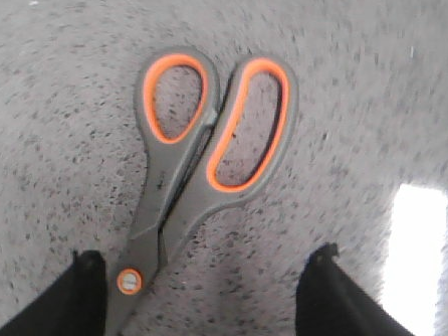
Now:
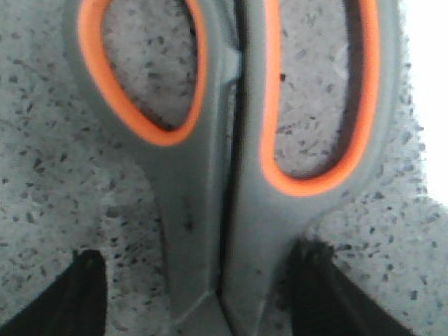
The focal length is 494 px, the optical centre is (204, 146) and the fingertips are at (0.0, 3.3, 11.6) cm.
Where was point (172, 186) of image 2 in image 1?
[158, 164]
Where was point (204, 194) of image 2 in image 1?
[173, 173]
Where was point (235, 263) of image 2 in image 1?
[174, 214]
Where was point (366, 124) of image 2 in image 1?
[263, 168]
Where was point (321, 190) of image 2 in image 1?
[230, 192]
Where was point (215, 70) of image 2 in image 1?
[202, 117]
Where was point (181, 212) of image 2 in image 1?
[157, 179]
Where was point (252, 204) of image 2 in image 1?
[194, 186]
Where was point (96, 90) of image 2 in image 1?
[142, 104]
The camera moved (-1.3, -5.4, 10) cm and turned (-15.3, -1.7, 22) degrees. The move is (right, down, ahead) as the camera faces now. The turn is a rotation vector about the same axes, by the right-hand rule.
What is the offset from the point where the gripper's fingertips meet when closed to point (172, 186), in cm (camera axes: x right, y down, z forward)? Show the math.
Match in image 1: (158, 164)
Lens distortion: small
With the camera's turn undone = (158, 164) rotated by (15.3, 1.7, -22) degrees = (156, 47)
Parallax in y = 47 − 186 = -139 px
Pixels from centre = 47 − 146 = -99 px
Depth = (focal length × move down − pixels from centre × move ahead) / parallax = (494 × (-5.4) − (-99) × 10) / (-139) = (-2667.6 − (-990)) / (-139) = -1677.6 / (-139) = 12.1 cm
Right of the camera = (x − centre x) × depth / focal length = (172 − 204) × 12.1 / 494 = -0.8 cm
Down from the camera = (y − centre y) × depth / focal length = (186 − 146) × 12.1 / 494 = 1.0 cm
From the fingertips = (right, down, depth) − fingertips = (-0.8, 1.0, 12.1) − (0.0, 3.3, 11.6) = (-0.8, -2.3, 0.5) cm
If I closed now, would that point be between the fingertips? no
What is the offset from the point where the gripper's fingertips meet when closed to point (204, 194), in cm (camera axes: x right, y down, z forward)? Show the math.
Match in image 1: (173, 173)
Lens distortion: small
With the camera's turn undone = (173, 173) rotated by (15.3, 1.7, -22) degrees = (174, 50)
Parallax in y = 50 − 194 = -144 px
Pixels from centre = 50 − 146 = -96 px
Depth = (focal length × move down − pixels from centre × move ahead) / parallax = (494 × (-5.4) − (-96) × 10) / (-144) = (-2667.6 − (-960)) / (-144) = -1707.6 / (-144) = 11.9 cm
Right of the camera = (x − centre x) × depth / focal length = (204 − 204) × 11.9 / 494 = 0.0 cm
Down from the camera = (y − centre y) × depth / focal length = (194 − 146) × 11.9 / 494 = 1.2 cm
From the fingertips = (right, down, depth) − fingertips = (0.0, 1.2, 11.9) − (0.0, 3.3, 11.6) = (0.0, -2.1, 0.3) cm
If I closed now, would that point be between the fingertips? no
